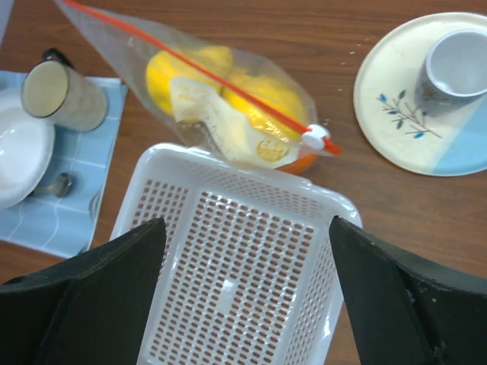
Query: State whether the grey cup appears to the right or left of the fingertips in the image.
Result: right
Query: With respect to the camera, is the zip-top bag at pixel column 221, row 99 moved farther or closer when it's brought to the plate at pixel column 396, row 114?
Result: farther
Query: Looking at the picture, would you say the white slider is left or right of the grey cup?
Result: left
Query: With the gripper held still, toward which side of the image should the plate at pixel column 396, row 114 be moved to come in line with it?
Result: left
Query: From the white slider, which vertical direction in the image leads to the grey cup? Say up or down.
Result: up
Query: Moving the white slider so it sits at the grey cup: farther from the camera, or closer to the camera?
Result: farther
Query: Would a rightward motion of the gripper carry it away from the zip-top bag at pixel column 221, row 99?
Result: yep
